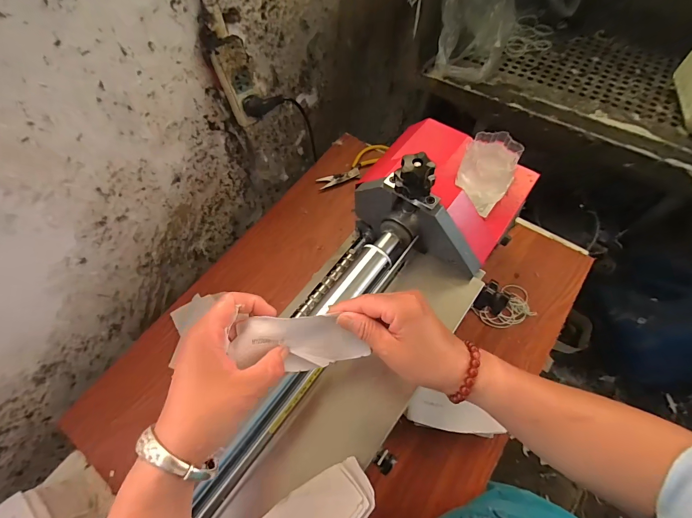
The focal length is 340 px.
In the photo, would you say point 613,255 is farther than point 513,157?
Yes

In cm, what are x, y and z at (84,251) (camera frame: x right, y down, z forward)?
(-43.7, -1.2, 56.3)

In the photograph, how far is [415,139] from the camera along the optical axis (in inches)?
22.29

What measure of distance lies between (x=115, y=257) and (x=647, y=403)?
160.5cm

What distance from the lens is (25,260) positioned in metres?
0.495

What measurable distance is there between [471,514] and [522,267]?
43.0 centimetres

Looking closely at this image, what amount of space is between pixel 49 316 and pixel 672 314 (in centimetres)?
146.6

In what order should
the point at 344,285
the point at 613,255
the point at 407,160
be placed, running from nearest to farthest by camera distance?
the point at 407,160
the point at 344,285
the point at 613,255

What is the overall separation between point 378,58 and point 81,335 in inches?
39.96

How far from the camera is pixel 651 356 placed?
106.2cm

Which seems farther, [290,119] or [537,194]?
[537,194]

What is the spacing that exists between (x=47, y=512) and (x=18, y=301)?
0.988ft

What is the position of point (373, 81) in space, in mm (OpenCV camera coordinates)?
(88, -563, 1069)

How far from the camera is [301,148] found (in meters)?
0.913

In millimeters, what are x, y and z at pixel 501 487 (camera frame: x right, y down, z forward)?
(228, 335, 495)

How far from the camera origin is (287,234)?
0.721 m

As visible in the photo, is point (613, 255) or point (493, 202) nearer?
point (493, 202)

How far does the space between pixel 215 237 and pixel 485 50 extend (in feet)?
2.524

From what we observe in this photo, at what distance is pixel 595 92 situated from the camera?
73.9 centimetres

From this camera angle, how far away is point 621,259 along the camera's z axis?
988mm

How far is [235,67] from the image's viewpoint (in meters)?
0.561

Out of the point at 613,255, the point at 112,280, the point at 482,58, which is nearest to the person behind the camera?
the point at 112,280

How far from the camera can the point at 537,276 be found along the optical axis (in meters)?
0.636
